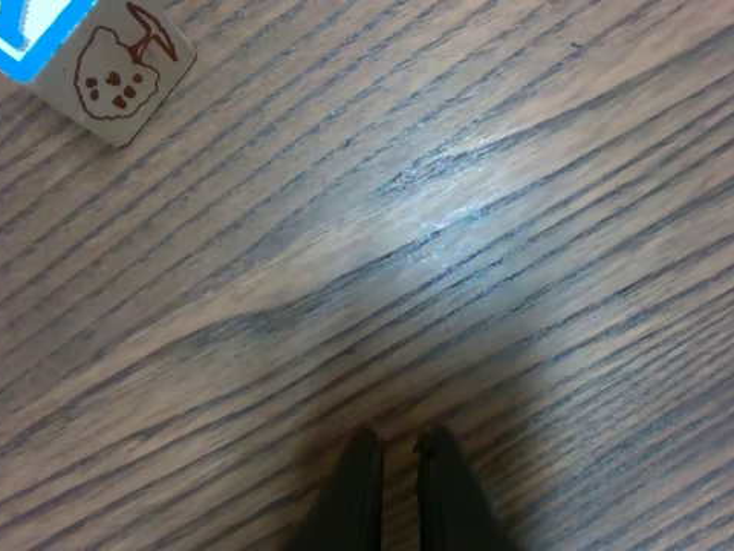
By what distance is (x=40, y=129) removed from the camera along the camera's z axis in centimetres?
12.5

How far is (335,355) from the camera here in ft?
0.359

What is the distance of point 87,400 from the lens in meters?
0.115

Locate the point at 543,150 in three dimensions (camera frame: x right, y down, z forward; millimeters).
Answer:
(40, -28, 110)

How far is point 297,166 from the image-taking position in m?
0.116

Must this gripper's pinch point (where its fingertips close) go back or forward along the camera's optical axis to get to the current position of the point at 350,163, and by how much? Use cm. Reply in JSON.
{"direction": "forward", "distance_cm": 2.0}

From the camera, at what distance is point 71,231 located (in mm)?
121

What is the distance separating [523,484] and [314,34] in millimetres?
113

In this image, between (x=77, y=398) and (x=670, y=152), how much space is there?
0.474 feet

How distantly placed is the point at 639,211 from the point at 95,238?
12.5cm

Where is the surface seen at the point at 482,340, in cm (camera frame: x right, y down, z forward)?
(2.5, 1.4, 10.6)

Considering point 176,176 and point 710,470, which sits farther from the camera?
point 176,176

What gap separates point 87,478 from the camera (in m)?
0.113

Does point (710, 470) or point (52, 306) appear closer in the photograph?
point (710, 470)

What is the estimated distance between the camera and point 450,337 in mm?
107

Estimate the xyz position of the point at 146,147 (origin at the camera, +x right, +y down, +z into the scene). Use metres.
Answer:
(-0.052, -0.030, 0.121)

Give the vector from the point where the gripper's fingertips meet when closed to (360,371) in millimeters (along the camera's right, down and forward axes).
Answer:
(-6, -13, 13)

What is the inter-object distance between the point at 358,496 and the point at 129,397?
0.070 m

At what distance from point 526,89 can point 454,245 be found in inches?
1.58

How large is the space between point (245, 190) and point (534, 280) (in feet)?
0.225

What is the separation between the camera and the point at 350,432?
10.7cm

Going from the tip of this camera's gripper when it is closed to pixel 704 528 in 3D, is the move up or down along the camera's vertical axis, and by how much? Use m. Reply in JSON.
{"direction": "down", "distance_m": 0.017}

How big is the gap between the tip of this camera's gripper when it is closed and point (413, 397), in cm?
1.5

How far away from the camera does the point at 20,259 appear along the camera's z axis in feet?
0.401
